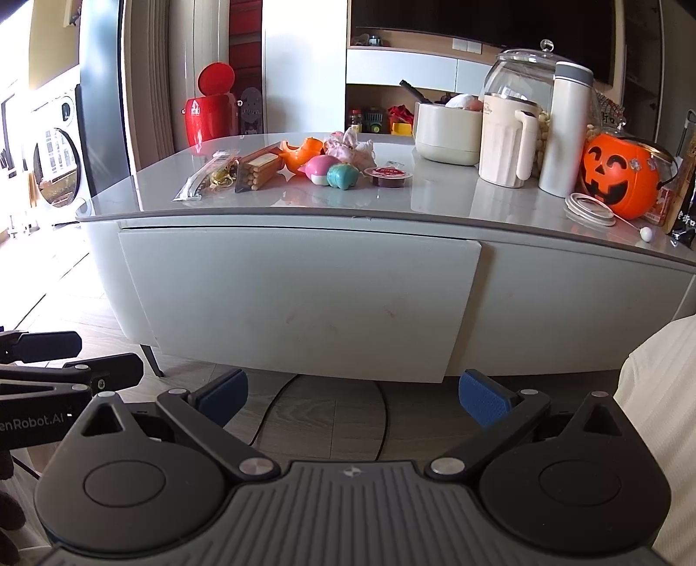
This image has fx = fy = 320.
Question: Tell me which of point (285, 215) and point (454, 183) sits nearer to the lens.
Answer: Point (285, 215) sits closer.

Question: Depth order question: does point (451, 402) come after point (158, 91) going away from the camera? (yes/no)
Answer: no

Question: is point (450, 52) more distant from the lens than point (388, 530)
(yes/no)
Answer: yes

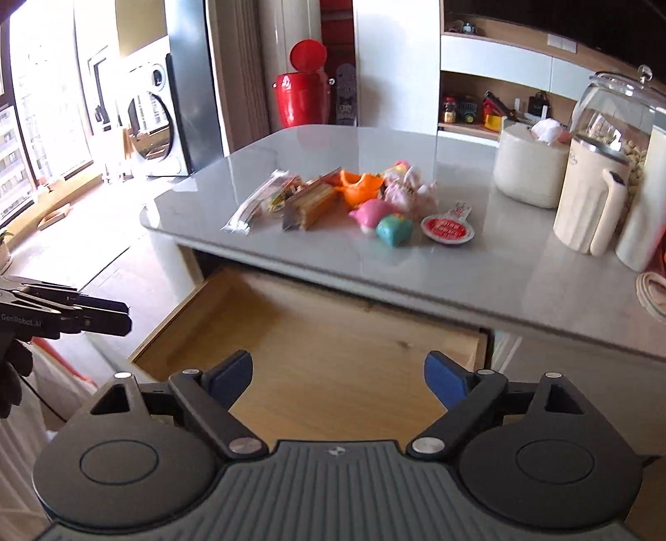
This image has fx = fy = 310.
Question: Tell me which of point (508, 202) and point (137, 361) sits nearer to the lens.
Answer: Point (137, 361) sits closer.

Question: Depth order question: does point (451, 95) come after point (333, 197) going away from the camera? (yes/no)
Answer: yes

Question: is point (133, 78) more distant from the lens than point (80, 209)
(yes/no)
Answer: no

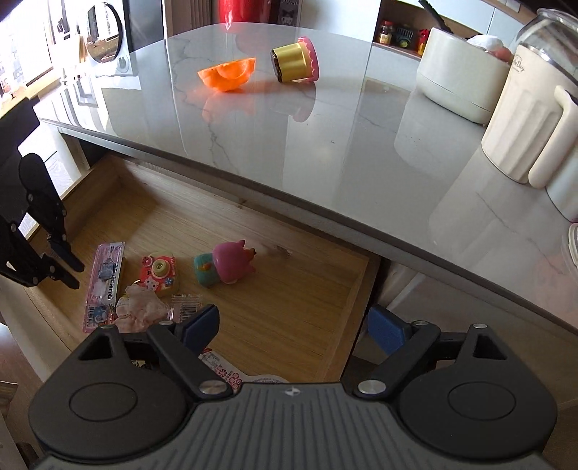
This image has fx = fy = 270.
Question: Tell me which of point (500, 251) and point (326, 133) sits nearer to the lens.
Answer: Point (500, 251) sits closer.

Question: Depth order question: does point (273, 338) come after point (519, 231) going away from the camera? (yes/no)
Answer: yes

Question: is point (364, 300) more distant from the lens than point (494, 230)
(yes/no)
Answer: yes

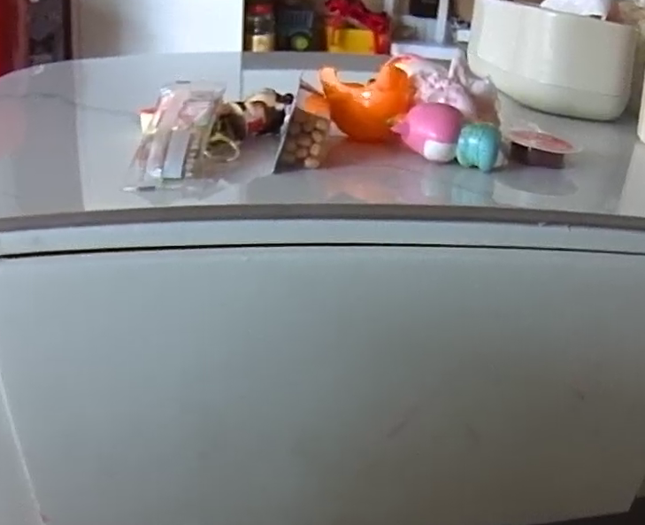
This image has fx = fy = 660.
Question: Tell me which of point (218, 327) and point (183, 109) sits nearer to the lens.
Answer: Point (218, 327) sits closer.

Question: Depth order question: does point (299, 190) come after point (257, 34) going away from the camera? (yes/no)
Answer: no

